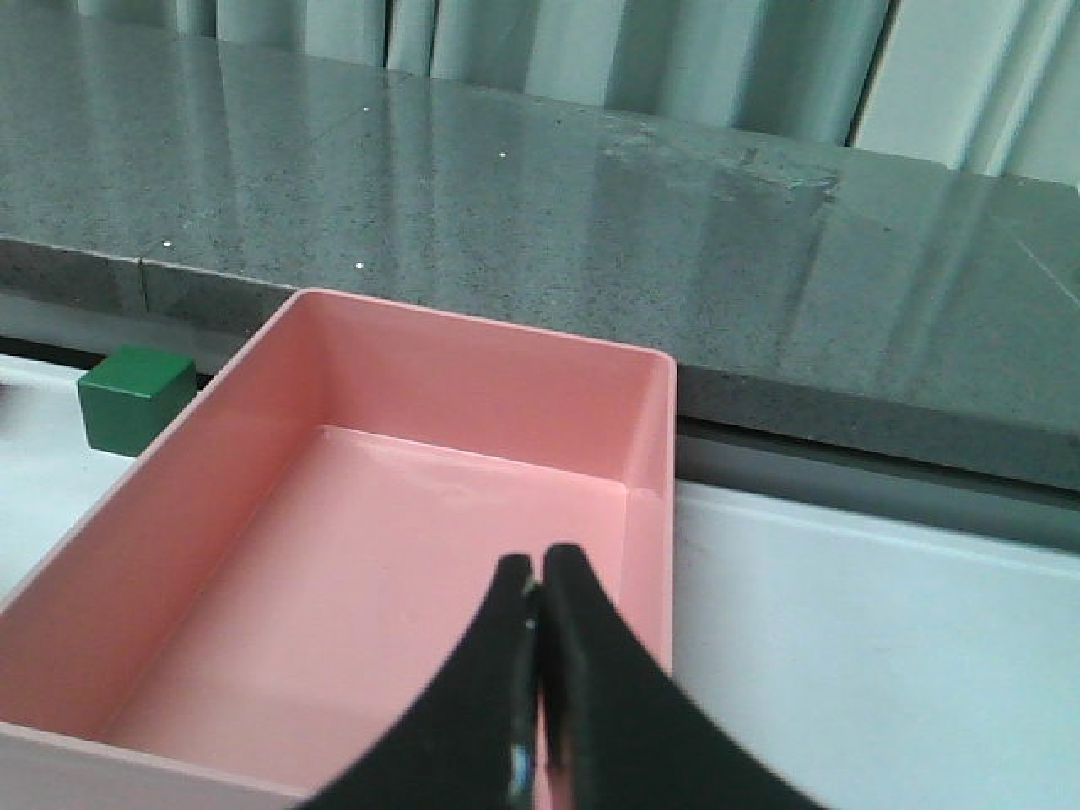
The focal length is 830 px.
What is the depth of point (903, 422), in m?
0.522
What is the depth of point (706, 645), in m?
0.454
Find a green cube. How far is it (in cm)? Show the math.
Pixel: (140, 387)
Edge pixels: (88, 437), (171, 354)
Span in the image = √((171 - 88)² + (437 - 354)²) = 117 px
True span ≈ 7.1 cm
Distance from the camera = focal length × true span / span in the image = 830 × 7.1 / 117 = 50.4 cm
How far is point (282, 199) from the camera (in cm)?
65.6
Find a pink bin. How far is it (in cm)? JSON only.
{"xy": [242, 616], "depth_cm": 42.1}
